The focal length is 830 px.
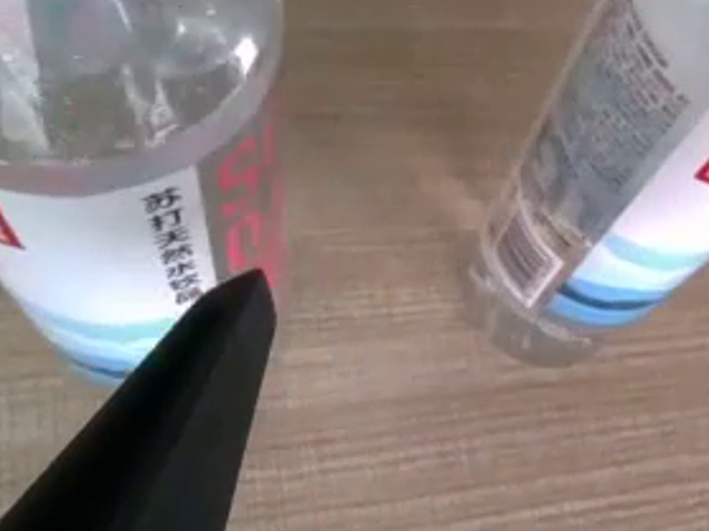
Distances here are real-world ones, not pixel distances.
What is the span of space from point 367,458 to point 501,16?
0.187m

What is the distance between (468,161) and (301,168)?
60mm

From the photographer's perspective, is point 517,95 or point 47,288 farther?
point 517,95

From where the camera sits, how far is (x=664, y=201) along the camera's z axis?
0.546 ft

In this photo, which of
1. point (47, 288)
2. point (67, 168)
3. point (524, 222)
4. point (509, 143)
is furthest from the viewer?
point (509, 143)

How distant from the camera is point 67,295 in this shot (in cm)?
15.5

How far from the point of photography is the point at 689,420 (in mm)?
274

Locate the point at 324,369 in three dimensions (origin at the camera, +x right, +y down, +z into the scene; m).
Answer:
(-0.008, 0.033, 0.269)

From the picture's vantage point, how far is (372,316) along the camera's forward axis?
0.914 feet

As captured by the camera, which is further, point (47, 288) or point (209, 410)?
point (47, 288)

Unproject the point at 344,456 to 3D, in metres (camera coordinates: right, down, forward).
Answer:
(-0.002, 0.059, 0.258)

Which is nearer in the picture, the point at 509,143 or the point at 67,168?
the point at 67,168

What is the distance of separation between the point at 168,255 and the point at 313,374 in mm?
128

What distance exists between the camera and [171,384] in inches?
4.00

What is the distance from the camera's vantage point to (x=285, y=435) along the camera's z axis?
0.851ft

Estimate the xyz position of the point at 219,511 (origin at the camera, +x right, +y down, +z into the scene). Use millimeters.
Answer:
(-16, 30, 103)

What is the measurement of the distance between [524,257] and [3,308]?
0.153m

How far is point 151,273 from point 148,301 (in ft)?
0.033

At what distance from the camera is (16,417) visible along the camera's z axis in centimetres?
25.5

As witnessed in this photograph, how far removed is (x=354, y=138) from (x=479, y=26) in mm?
75

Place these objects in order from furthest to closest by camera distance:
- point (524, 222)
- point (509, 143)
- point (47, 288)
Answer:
1. point (509, 143)
2. point (524, 222)
3. point (47, 288)

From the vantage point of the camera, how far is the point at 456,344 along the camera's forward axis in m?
0.277

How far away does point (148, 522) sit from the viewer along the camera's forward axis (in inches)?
3.33
